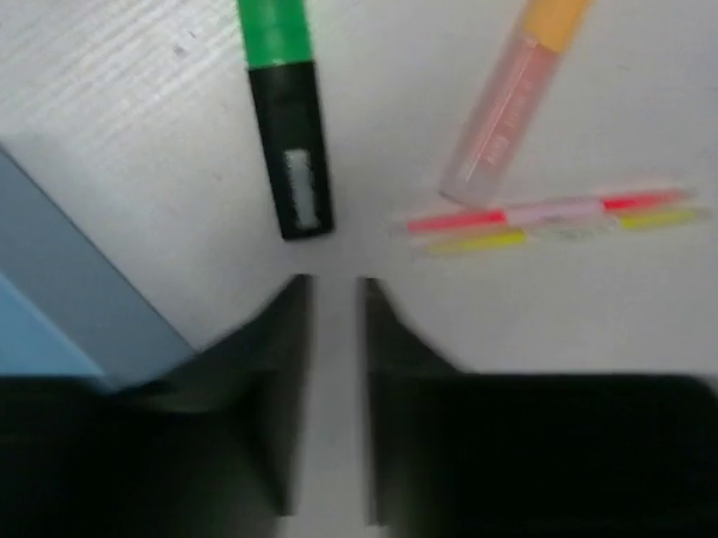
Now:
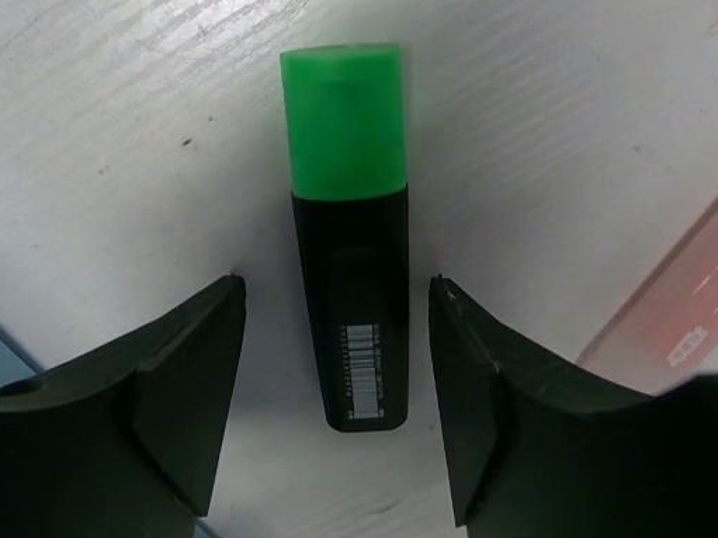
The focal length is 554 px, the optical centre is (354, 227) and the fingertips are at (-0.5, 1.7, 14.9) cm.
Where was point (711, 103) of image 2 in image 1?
[480, 8]
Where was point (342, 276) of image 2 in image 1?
[280, 114]
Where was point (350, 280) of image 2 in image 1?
[286, 118]
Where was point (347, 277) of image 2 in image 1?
[284, 116]
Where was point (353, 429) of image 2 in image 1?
[300, 236]
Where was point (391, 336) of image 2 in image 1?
[317, 158]
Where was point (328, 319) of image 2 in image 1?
[274, 146]
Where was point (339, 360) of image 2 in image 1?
[285, 178]
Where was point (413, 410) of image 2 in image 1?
[339, 231]
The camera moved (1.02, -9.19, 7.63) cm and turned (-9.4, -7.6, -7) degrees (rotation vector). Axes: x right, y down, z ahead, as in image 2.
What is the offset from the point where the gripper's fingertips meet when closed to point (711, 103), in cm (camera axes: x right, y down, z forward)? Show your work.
Same point in image 1: (480, 8)
Lens distortion: small
Corrected for the turn = (480, 8) rotated by (9.4, 7.6, 7) degrees = (610, -94)
Disparity in y = -94 - 103 = -197 px
Pixels from centre = -94 - 227 = -321 px
Depth = (focal length × move down - pixels from centre × move ahead) / disparity = (554 × (-9.19) - (-321) × 7.63) / (-197) = (-5091.26 - (-2449.23)) / (-197) = -2642.03 / (-197) = 13.4 cm
Right of the camera ≈ 8.8 cm
Down from the camera ≈ -3.0 cm
From the fingertips = (right, down, depth) - fingertips = (8.8, -3.0, 13.4) - (-0.5, 1.7, 14.9) = (9.3, -4.7, -1.5) cm
Between the fingers? no
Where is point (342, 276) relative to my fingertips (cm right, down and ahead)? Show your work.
Same point in image 1: (280, 114)
Lens distortion: small
Corrected for the turn = (280, 114) rotated by (9.4, 7.6, 7) degrees = (373, 12)
Disparity in y = 12 - 276 = -264 px
Pixels from centre = 12 - 227 = -215 px
Depth = (focal length × move down - pixels from centre × move ahead) / disparity = (554 × (-9.19) - (-215) × 7.63) / (-264) = (-5091.26 - (-1640.45)) / (-264) = -3450.81 / (-264) = 13.1 cm
Right of the camera = (x - centre x) × depth / focal length = (342 - 354) × 13.1 / 554 = -0.3 cm
Down from the camera = (y - centre y) × depth / focal length = (276 - 227) × 13.1 / 554 = 1.2 cm
From the fingertips = (right, down, depth) - fingertips = (-0.3, 1.2, 13.1) - (-0.5, 1.7, 14.9) = (0.2, -0.5, -1.8) cm
Between the fingers? maybe
